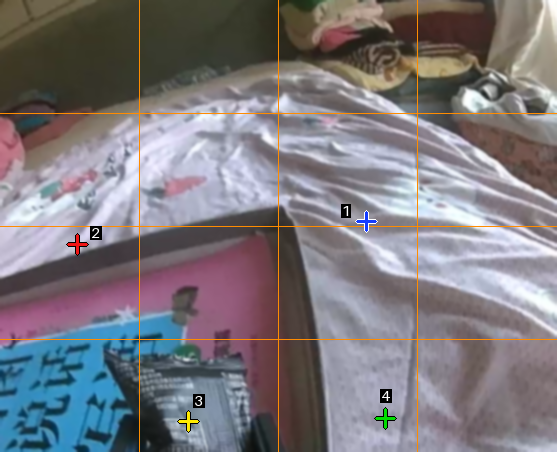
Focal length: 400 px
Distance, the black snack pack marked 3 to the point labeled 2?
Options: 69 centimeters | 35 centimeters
35 centimeters
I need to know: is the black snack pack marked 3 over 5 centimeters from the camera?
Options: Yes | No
Yes
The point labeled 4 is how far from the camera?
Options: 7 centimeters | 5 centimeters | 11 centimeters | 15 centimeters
15 centimeters
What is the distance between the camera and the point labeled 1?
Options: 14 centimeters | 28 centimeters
28 centimeters
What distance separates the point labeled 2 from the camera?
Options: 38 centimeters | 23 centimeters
38 centimeters
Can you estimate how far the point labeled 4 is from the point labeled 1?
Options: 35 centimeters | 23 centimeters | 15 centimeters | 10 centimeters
15 centimeters
